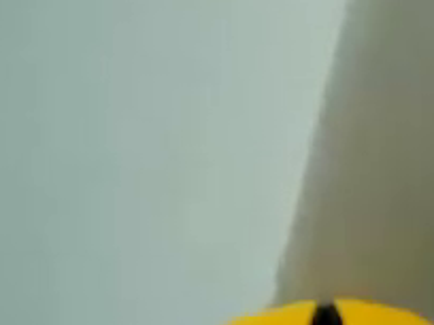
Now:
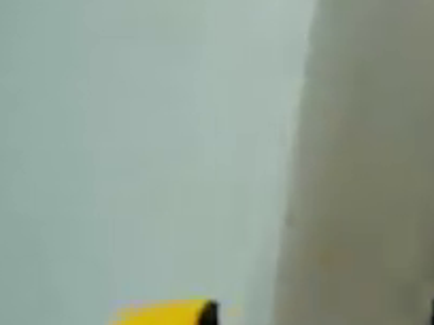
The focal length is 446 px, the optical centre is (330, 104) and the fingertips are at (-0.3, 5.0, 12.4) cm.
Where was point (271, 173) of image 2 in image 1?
[295, 159]
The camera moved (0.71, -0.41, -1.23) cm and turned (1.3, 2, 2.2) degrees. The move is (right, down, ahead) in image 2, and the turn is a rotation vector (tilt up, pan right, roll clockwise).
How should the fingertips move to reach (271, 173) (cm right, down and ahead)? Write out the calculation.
Match in image 1: (295, 159)
Lens distortion: too large to triangulate
Depth by eye ≈ 17.5 cm
Right of the camera = (x − centre x) × depth / focal length = (271 − 330) × 17.5 / 446 = -2.3 cm
Down from the camera = (y − centre y) × depth / focal length = (173 − 104) × 17.5 / 446 = 2.7 cm
Offset = (right, down, depth) − fingertips = (-2.3, 2.7, 17.5) − (-0.3, 5.0, 12.4) = (-2.0, -2.3, 5.1) cm
Would the fingertips close on that exact spot? no
